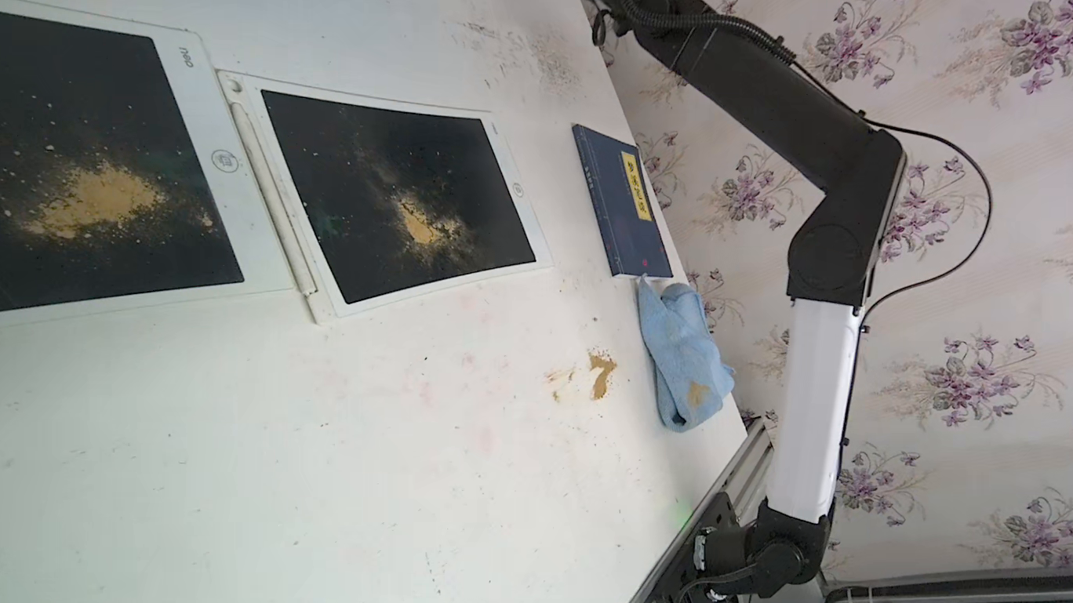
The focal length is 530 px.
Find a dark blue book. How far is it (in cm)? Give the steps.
Pixel: (611, 158)
Opposite edges: (604, 135), (642, 274)
Apparent span = sqrt((642 - 604)^2 + (274 - 135)^2) = 144 px
True span: about 18.1 cm
Distance from the camera = focal length * true span / apparent span = 530 * 18.1 / 144 = 66.6 cm
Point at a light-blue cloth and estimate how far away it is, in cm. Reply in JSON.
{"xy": [695, 381], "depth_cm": 65.3}
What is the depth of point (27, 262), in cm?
23.4
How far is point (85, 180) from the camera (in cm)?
25.9
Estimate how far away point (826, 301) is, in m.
0.430
